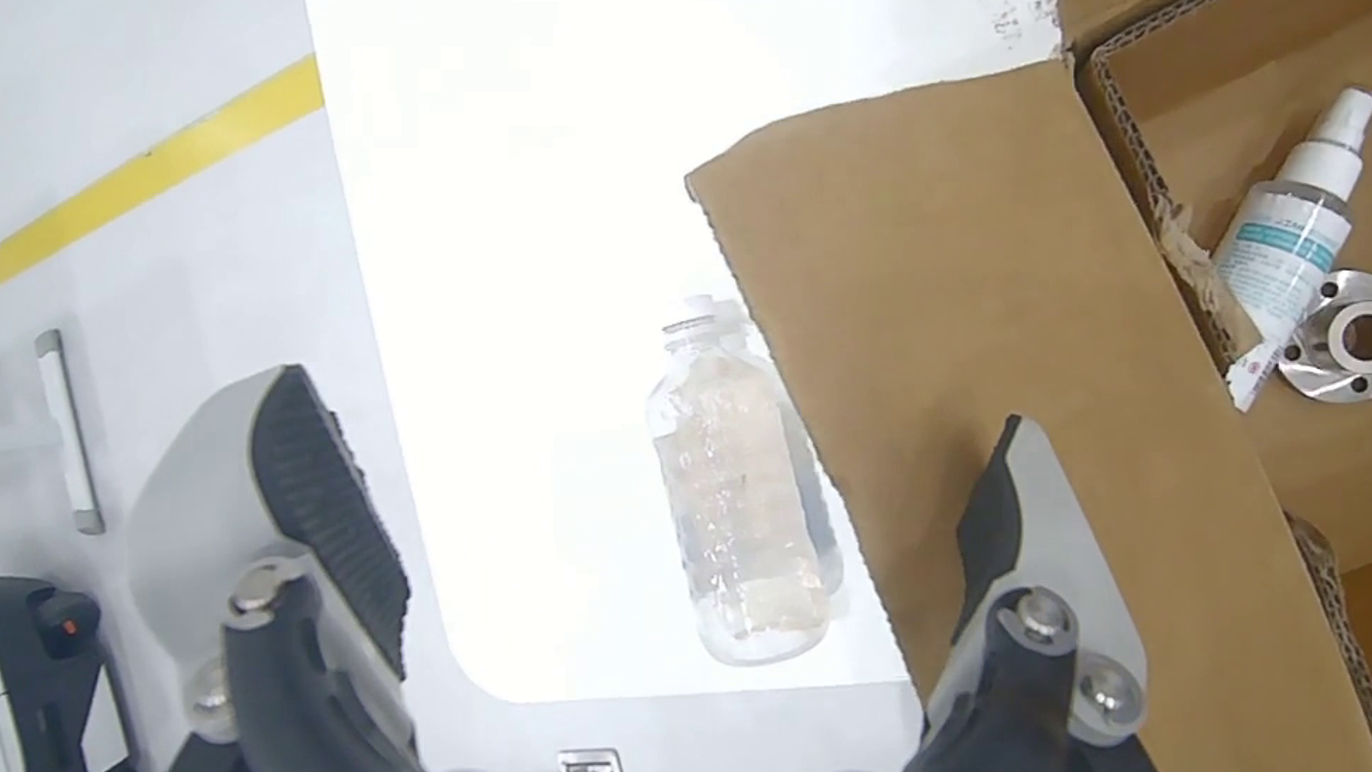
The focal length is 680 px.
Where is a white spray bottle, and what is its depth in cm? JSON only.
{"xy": [1281, 247], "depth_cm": 25.4}
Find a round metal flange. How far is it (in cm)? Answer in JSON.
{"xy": [1348, 351], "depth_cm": 26.0}
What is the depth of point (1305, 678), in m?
0.151
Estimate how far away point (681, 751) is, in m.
1.070
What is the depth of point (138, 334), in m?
1.341
